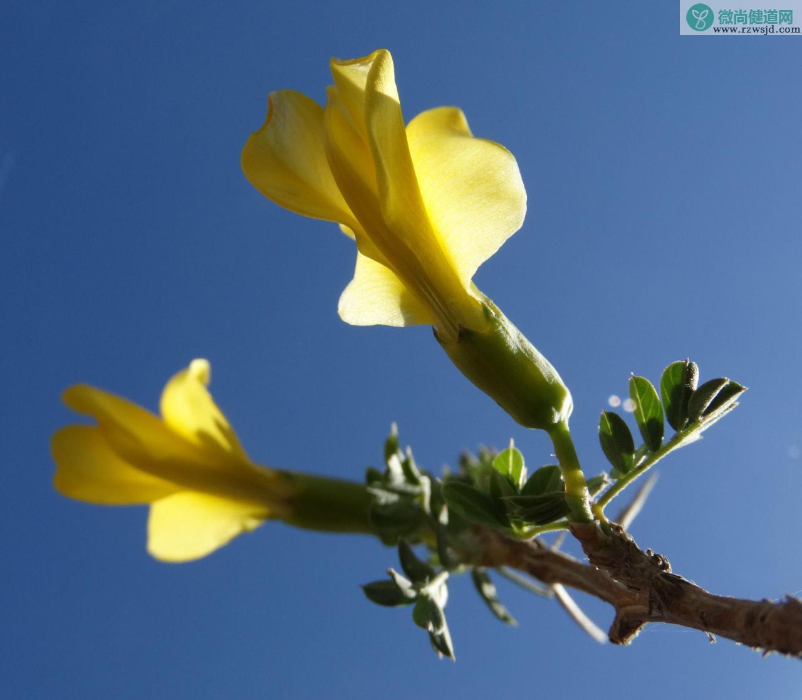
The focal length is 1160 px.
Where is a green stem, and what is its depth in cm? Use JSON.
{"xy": [571, 474], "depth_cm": 8.6}
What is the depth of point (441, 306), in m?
0.091
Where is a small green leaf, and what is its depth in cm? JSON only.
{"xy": [647, 412], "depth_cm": 8.9}
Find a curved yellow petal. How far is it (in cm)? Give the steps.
Pixel: (390, 186)
Opposite edges: (341, 61), (450, 335)
Size in pixels = sqrt((450 - 341)^2 + (335 - 61)^2) = 295 px
True size ≈ 2.3 cm
Depth = focal length * true size / size in pixels = 1160 * 2.3 / 295 = 9.0 cm
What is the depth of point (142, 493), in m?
0.101
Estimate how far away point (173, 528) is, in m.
0.102
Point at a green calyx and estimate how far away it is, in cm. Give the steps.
Pixel: (510, 371)
Opposite edges: (460, 328), (564, 421)
Size in pixels = sqrt((564 - 460)^2 + (421 - 328)^2) = 140 px
True size ≈ 1.1 cm
Depth = focal length * true size / size in pixels = 1160 * 1.1 / 140 = 9.1 cm
